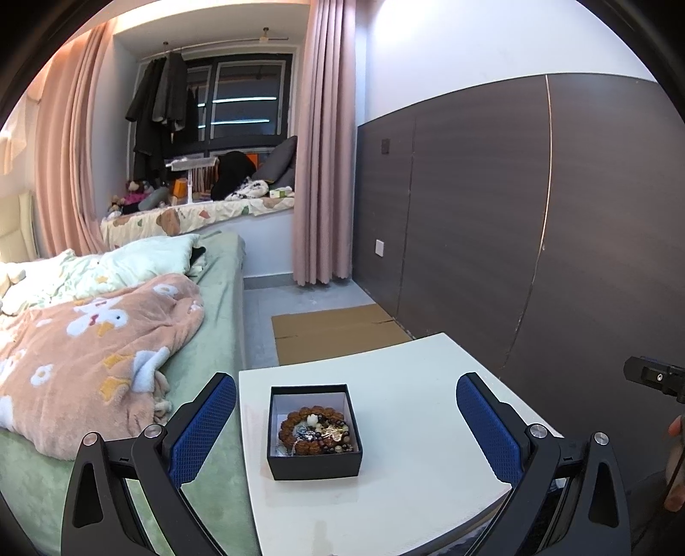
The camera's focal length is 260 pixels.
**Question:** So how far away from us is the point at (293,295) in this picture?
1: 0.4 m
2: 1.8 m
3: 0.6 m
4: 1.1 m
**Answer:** 2

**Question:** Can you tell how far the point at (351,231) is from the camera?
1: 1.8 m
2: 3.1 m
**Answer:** 1

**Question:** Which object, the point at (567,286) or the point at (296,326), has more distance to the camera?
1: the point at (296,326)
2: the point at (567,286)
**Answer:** 1

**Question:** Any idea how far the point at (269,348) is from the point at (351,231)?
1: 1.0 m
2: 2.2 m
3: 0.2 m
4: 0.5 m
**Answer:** 1

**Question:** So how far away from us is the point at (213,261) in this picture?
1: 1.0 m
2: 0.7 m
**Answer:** 1

